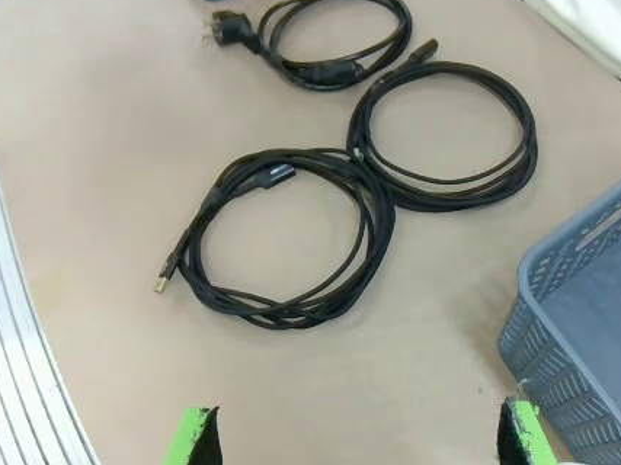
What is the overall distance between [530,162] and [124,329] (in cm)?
37.1

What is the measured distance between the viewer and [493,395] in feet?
1.15

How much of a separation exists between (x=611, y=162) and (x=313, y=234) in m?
0.28

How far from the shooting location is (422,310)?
1.278 feet

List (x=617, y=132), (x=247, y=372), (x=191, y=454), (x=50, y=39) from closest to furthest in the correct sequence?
(x=191, y=454) → (x=247, y=372) → (x=617, y=132) → (x=50, y=39)

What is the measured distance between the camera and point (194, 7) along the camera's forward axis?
1.940 ft

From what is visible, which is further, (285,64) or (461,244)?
(285,64)

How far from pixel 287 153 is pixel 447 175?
0.14 m

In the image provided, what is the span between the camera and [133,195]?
0.48 metres

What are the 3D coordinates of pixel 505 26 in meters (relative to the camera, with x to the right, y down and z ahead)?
(0.204, -0.226, 0.513)

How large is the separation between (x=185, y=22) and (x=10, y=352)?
0.46 m

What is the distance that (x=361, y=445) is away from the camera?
0.35 m

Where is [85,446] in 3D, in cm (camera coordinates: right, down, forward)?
(-25.9, 23.5, 52.3)

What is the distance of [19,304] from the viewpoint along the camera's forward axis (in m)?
0.62

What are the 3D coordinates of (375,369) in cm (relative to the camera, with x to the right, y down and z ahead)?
(4.7, 10.1, 37.5)

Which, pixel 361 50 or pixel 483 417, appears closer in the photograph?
pixel 483 417

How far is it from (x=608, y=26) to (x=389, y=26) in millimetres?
230

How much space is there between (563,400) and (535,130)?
262 mm

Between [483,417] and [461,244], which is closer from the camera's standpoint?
[483,417]

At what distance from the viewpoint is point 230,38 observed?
0.53m

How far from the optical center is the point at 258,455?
0.36 metres

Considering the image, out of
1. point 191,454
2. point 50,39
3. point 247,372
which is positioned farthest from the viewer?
point 50,39

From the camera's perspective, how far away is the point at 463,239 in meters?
0.41
